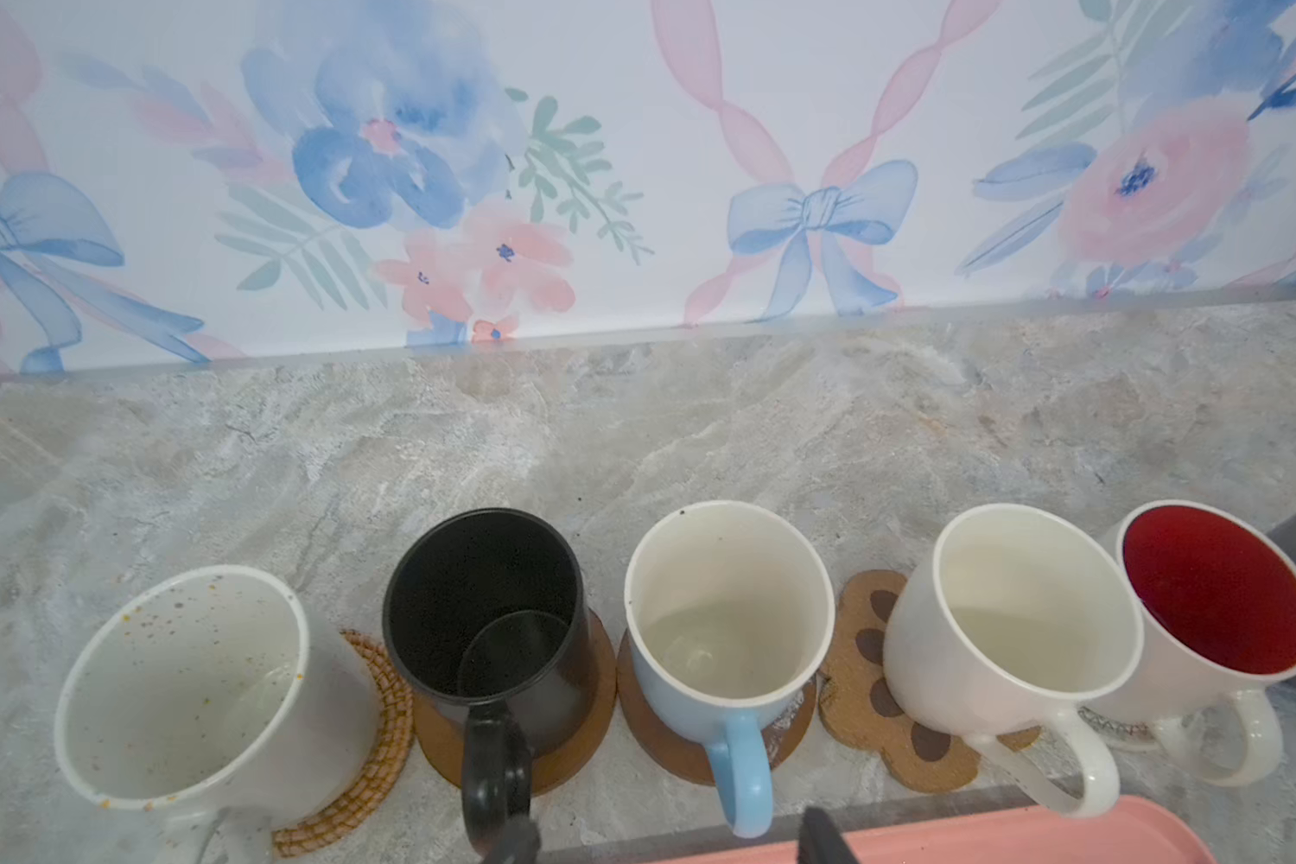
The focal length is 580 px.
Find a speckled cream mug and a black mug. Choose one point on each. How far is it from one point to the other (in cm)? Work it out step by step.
Speckled cream mug: pixel (218, 700), depth ≈ 29.1 cm
Black mug: pixel (483, 602), depth ≈ 29.8 cm
Difference in the image plane ≈ 13.8 cm
Depth difference = 29.8 - 29.1 = 0.7 cm
Straight-line distance = √(difference in the image plane² + depth difference²) = √(13.8² + 0.7²) = 13.8 cm
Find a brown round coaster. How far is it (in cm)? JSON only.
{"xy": [558, 765], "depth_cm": 29.2}
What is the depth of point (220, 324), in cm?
45.1
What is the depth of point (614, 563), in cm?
36.2
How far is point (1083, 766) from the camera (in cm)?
21.7
